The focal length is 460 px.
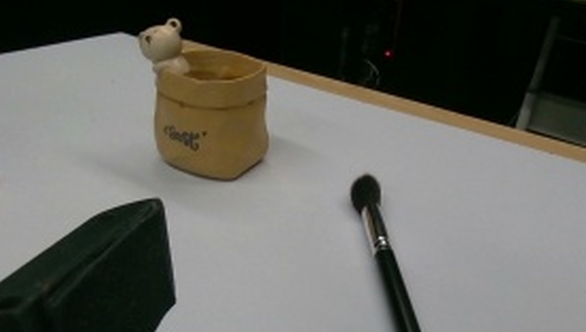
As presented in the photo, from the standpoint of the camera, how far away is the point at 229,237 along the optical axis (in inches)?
11.36

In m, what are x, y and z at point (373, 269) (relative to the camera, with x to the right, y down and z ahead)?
(0.047, 0.060, 0.261)

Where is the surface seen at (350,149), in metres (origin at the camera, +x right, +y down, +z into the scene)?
(0.051, -0.015, 0.402)

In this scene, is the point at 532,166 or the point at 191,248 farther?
the point at 532,166

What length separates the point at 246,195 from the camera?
13.08 inches

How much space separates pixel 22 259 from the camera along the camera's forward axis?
270 millimetres

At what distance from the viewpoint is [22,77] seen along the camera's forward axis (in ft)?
1.74

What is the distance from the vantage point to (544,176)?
1.196 ft

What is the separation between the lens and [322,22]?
1613 millimetres

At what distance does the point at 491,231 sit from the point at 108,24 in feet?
4.66

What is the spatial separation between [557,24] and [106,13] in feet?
4.59

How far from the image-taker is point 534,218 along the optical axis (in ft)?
1.01

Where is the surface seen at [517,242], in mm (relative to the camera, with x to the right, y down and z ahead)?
(148, 50, 284)

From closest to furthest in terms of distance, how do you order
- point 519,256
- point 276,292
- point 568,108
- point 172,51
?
1. point 276,292
2. point 519,256
3. point 172,51
4. point 568,108

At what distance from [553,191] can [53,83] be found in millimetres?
496

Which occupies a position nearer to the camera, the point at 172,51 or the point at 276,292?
the point at 276,292

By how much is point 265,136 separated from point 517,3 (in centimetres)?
91.2

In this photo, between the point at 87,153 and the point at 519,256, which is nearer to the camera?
the point at 519,256

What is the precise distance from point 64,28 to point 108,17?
0.450ft

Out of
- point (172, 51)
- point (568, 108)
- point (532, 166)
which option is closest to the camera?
point (172, 51)

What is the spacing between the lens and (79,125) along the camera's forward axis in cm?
43.1

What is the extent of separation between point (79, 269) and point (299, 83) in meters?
0.56

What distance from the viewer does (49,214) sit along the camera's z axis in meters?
0.31
